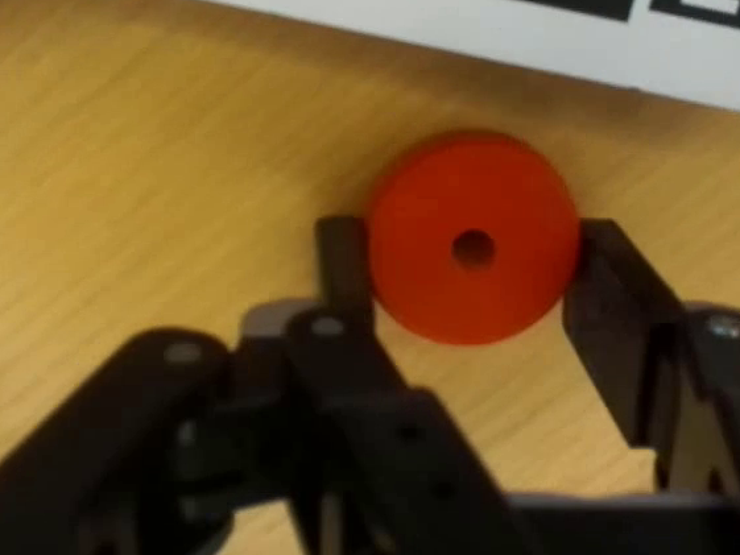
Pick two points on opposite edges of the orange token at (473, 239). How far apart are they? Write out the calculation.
Actual size ~ 3.7 cm
Edge pixels: (464, 131), (483, 344)
Size in the image = sqrt((483 - 464)**2 + (344 - 131)**2) = 214 px
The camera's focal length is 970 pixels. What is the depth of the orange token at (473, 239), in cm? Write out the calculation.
Distance from the camera = focal length * actual size / size in the image = 970 * 3.7 / 214 = 16.8 cm
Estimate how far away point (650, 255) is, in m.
0.177
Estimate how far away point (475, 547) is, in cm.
7.9
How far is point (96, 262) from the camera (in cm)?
17.7
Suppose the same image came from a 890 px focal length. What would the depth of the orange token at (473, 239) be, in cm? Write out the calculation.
Distance from the camera = focal length * actual size / size in the image = 890 * 3.7 / 214 = 15.4 cm
